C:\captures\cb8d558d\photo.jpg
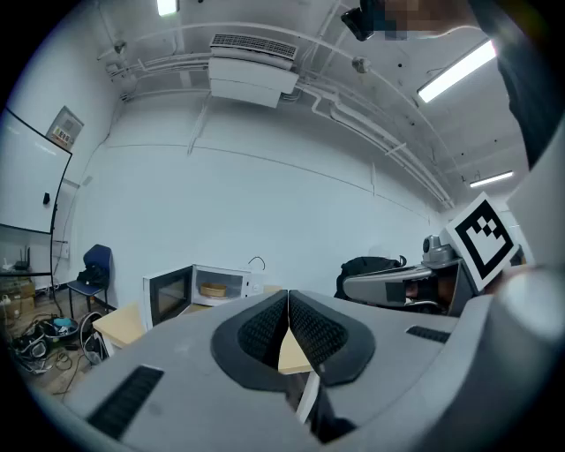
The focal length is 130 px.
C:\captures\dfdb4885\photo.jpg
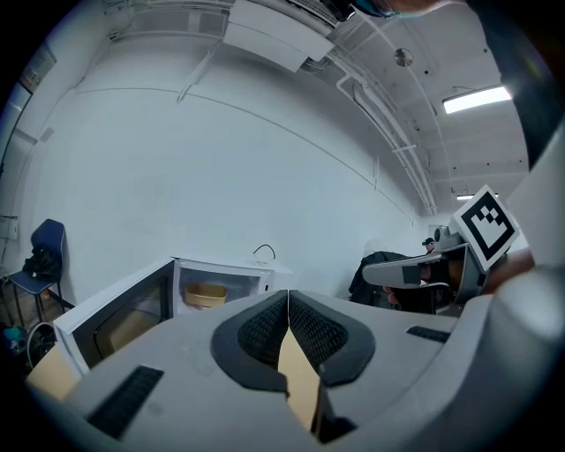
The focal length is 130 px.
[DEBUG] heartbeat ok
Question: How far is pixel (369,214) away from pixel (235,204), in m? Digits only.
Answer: 1.77

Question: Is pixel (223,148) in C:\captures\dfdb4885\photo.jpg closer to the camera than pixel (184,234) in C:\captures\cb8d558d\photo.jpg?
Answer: Yes

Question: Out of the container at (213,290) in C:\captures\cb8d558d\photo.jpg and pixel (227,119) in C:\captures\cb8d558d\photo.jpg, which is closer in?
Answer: container at (213,290) in C:\captures\cb8d558d\photo.jpg

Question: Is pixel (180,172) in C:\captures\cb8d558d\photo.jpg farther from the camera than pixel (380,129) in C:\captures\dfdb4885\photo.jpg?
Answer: No

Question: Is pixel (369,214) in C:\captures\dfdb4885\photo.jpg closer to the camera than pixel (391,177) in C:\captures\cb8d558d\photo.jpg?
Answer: Yes

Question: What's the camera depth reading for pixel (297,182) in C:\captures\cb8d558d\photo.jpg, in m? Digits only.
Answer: 1.48

